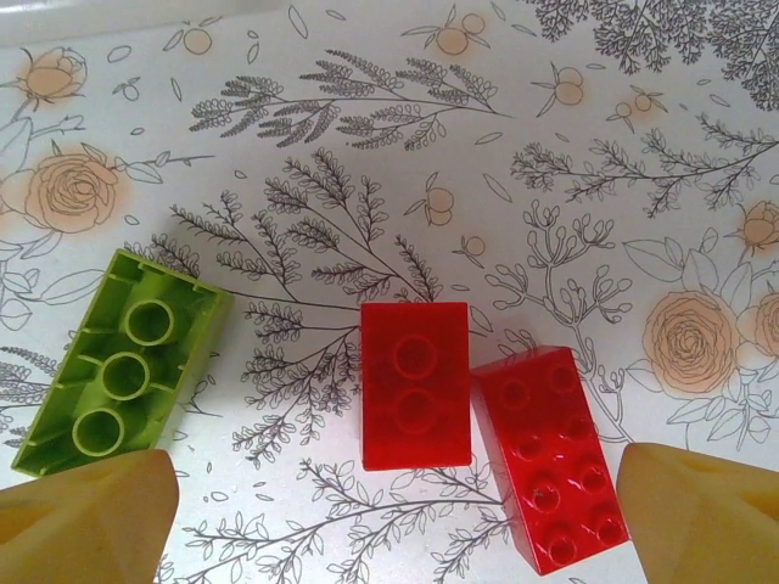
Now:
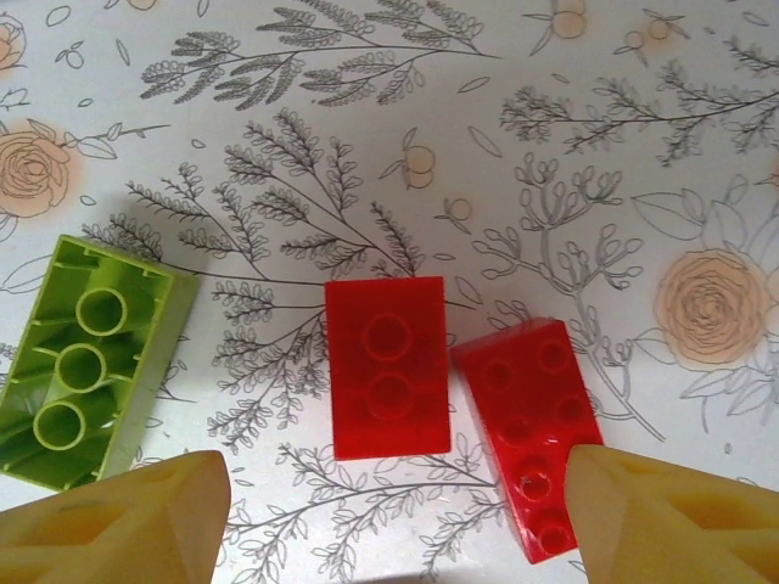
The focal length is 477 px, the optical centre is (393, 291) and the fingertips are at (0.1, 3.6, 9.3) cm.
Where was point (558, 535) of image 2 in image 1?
[565, 547]
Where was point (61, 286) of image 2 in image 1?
[111, 297]
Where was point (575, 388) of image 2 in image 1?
[581, 408]
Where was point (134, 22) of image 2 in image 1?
[188, 64]
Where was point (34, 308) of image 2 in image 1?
[86, 316]
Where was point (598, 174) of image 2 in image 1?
[594, 221]
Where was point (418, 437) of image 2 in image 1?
[439, 451]
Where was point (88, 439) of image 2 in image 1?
[123, 447]
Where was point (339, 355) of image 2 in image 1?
[370, 372]
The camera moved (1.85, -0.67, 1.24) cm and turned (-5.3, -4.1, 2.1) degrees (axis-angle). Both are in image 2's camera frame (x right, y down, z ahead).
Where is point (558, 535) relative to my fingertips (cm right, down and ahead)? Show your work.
Same point in image 1: (565, 547)
Lens distortion: small
Corrected for the turn = (565, 547) rotated by (5.3, 4.1, -2.1) degrees = (605, 492)
Shift in x = 605 - 558 = 47 px
Pixels from centre = 605 - 393 = 212 px
Depth = (focal length × move right - pixels from centre × move ahead) / shift = (477 × 1.85 - 212 × 1.24) / 47 = (882.45 - 262.88) / 47 = 619.57 / 47 = 13.2 cm
Right of the camera = (x - centre x) × depth / focal length = (558 - 393) × 13.2 / 477 = 4.6 cm
Down from the camera = (y - centre y) × depth / focal length = (535 - 291) × 13.2 / 477 = 6.8 cm
Offset = (right, down, depth) - fingertips = (4.6, 6.8, 13.2) - (0.1, 3.6, 9.3) = (4.5, 3.2, 3.9) cm
Would closing now pinch that exact spot? no
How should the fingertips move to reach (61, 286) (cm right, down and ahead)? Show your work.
Same point in image 1: (111, 297)
Lens distortion: small
Corrected for the turn = (111, 297) rotated by (5.3, 4.1, -2.1) degrees = (154, 263)
Shift in x = 154 - 61 = 93 px
Pixels from centre = 154 - 393 = -239 px
Depth = (focal length × move right - pixels from centre × move ahead) / shift = (477 × 1.85 - (-239) × 1.24) / 93 = (882.45 - (-296.36)) / 93 = 1178.81 / 93 = 12.7 cm
Right of the camera ≈ -9.0 cm
Down from the camera ≈ -0.1 cm
Offset = (right, down, depth) - fingertips = (-9.0, -0.1, 12.7) - (0.1, 3.6, 9.3) = (-9.1, -3.7, 3.4) cm
Would closing now pinch that exact spot? no
